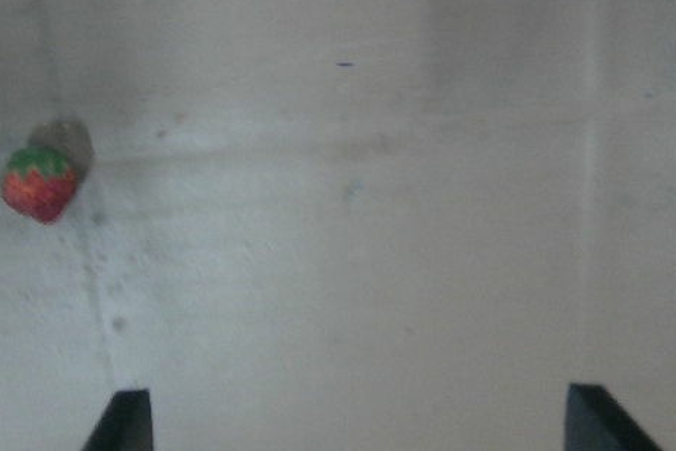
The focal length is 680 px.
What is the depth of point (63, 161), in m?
0.31
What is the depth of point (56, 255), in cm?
33.7
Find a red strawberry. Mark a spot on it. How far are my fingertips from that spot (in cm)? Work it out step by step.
Where the fingertips would meet: pixel (356, 408), depth ≈ 16.0 cm
Red strawberry: pixel (40, 186), depth ≈ 29.8 cm
Forward = object depth − fingertip depth = 29.8 − 16.0 = 13.8 cm
Right of the fingertips ≈ -13.0 cm
Down from the fingertips ≈ -4.5 cm
Total distance = √(forward² + right² + down²) = √(13.8² + (-13.0)² + (-4.5)²) = 19.5 cm
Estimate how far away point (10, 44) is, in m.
0.31
